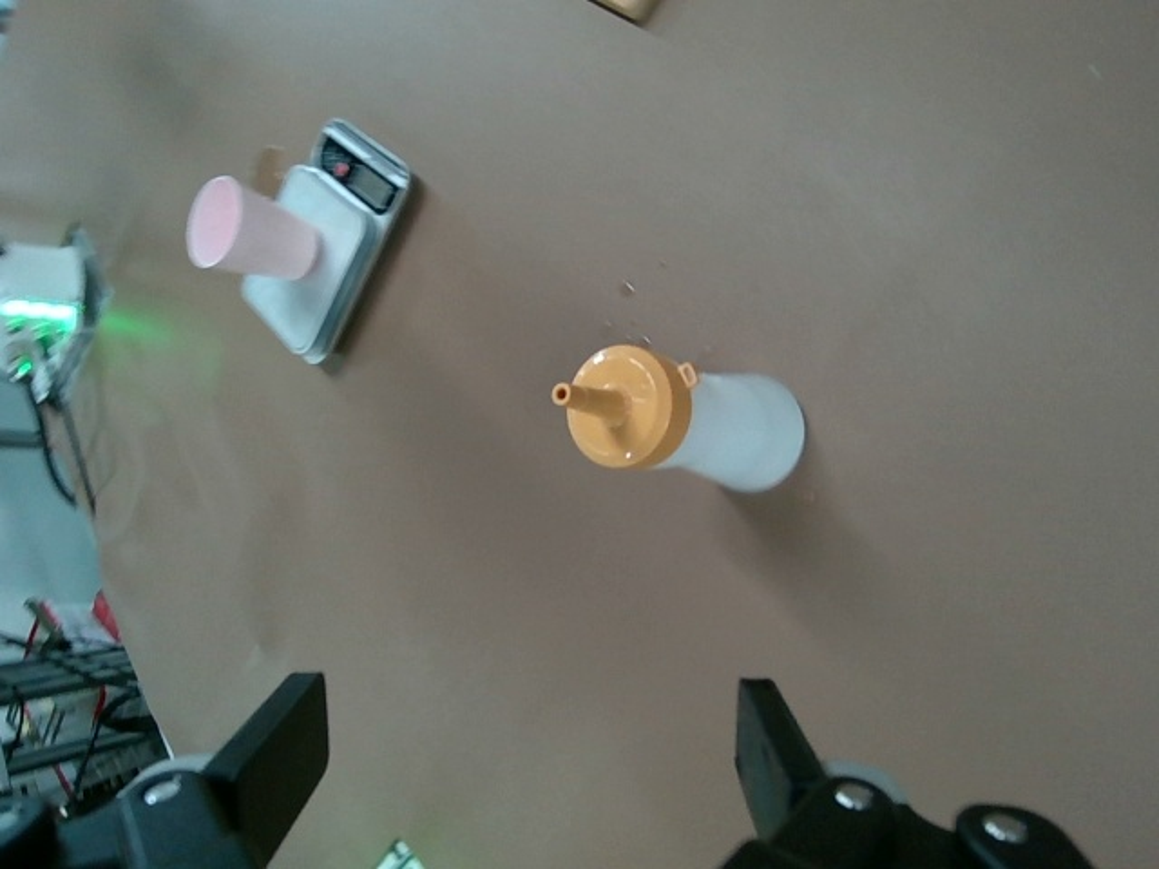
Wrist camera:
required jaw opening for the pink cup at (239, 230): 7 cm.
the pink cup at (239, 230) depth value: 56 cm.
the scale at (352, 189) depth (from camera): 64 cm.
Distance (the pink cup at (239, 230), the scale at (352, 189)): 12 cm.
